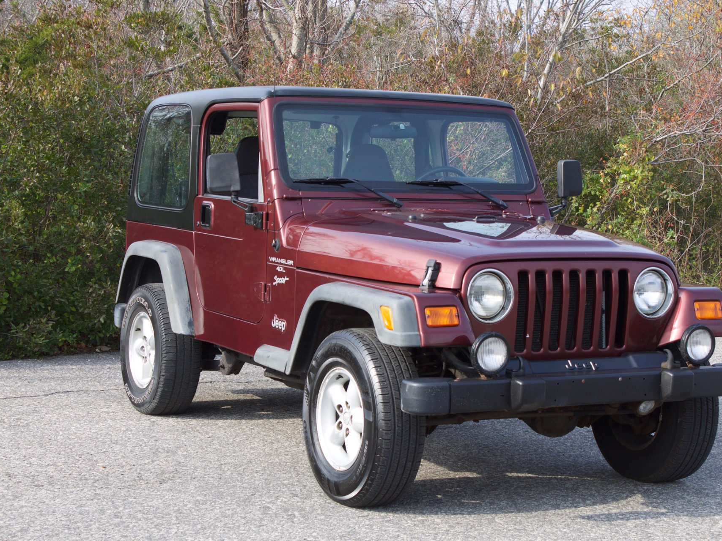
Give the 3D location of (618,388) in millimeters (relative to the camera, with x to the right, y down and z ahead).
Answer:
(1109, 507, 3893)

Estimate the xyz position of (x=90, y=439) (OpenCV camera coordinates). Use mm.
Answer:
(-1585, 992, 5342)

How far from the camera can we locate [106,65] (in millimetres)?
10014

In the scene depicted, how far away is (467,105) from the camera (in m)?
5.46

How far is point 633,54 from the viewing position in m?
13.4

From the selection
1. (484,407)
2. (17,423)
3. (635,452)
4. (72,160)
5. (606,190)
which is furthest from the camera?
(606,190)

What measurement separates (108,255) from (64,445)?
12.5 ft

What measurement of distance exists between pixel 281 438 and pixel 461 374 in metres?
1.93

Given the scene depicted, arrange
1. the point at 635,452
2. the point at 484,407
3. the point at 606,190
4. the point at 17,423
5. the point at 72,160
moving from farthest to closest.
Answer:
the point at 606,190
the point at 72,160
the point at 17,423
the point at 635,452
the point at 484,407

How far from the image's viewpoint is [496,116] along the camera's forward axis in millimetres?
5539

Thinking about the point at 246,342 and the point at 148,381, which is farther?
the point at 148,381

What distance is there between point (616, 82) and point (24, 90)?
8.61 meters

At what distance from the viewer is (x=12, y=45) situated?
456 inches

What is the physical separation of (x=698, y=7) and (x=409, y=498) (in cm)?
1165

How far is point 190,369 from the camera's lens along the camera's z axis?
5.78m

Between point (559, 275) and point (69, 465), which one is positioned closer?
point (559, 275)

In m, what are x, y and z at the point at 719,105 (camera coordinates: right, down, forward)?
(4.63, -2.13, 11.64)

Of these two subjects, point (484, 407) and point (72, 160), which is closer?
point (484, 407)

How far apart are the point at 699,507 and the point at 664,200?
26.3 ft

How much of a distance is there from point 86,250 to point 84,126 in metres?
1.18

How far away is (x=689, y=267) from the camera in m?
11.6

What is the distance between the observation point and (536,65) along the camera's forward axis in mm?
12440

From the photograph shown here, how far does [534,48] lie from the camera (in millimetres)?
12565
